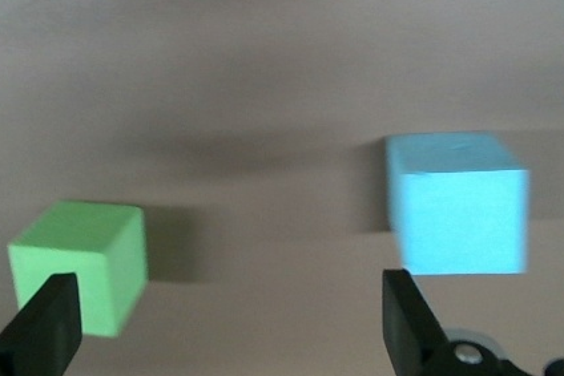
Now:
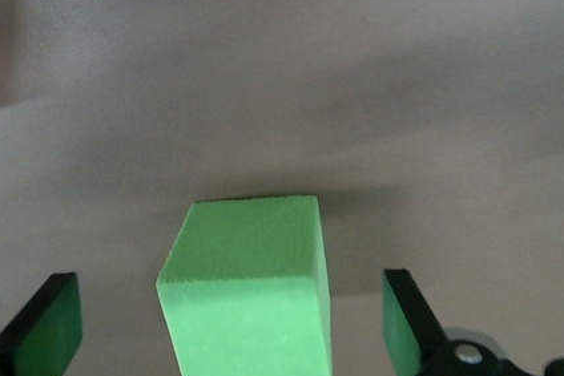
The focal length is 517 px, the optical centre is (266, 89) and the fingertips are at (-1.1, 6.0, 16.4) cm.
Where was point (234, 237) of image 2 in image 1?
[72, 225]
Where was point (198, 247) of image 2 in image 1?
[45, 227]
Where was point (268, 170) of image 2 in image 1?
[110, 185]
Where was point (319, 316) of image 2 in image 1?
[109, 283]
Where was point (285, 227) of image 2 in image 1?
[107, 224]
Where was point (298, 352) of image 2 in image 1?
[96, 305]
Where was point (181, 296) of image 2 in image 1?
[23, 256]
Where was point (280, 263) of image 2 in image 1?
[90, 244]
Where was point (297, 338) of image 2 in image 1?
[94, 295]
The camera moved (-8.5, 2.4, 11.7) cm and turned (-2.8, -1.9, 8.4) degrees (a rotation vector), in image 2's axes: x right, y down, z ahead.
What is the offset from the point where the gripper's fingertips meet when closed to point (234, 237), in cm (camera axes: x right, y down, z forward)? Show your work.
In image 1: (72, 225)
Lens distortion: small
With the camera's turn undone = (72, 225) rotated by (2.8, 1.9, -8.4) degrees = (113, 222)
Parallax in x = 113 − 234 = -121 px
Pixels from centre = 113 − 266 = -153 px
Depth = (focal length × move right − pixels from centre × move ahead) ÷ parallax = (517 × (-8.5) − (-153) × 11.7) ÷ (-121) = (-4394.5 − (-1790.1)) ÷ (-121) = -2604.4 ÷ (-121) = 21.5 cm
Right of the camera = (x − centre x) × depth ÷ focal length = (234 − 266) × 21.5 ÷ 517 = -1.3 cm
Down from the camera = (y − centre y) × depth ÷ focal length = (237 − 89) × 21.5 ÷ 517 = 6.2 cm
From the fingertips = (right, down, depth) − fingertips = (-1.3, 6.2, 21.5) − (-1.1, 6.0, 16.4) = (-0.2, 0.2, 5.1) cm
Between the fingers? no
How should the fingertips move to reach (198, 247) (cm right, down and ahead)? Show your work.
In image 1: (45, 227)
Lens distortion: small
With the camera's turn undone = (45, 227) rotated by (2.8, 1.9, -8.4) degrees = (88, 227)
Parallax in x = 88 − 198 = -110 px
Pixels from centre = 88 − 266 = -178 px
Depth = (focal length × move right − pixels from centre × move ahead) ÷ parallax = (517 × (-8.5) − (-178) × 11.7) ÷ (-110) = (-4394.5 − (-2082.6)) ÷ (-110) = -2311.9 ÷ (-110) = 21.0 cm
Right of the camera = (x − centre x) × depth ÷ focal length = (198 − 266) × 21.0 ÷ 517 = -2.8 cm
Down from the camera = (y − centre y) × depth ÷ focal length = (247 − 89) × 21.0 ÷ 517 = 6.4 cm
From the fingertips = (right, down, depth) − fingertips = (-2.8, 6.4, 21.0) − (-1.1, 6.0, 16.4) = (-1.7, 0.4, 4.6) cm
Between the fingers? no
